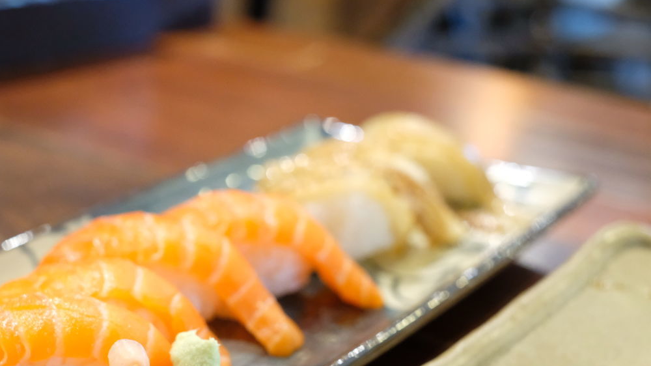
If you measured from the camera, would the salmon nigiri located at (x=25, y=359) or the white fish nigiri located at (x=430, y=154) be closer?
the salmon nigiri
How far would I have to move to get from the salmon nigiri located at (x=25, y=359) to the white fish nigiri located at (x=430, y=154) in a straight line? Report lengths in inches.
8.9 inches
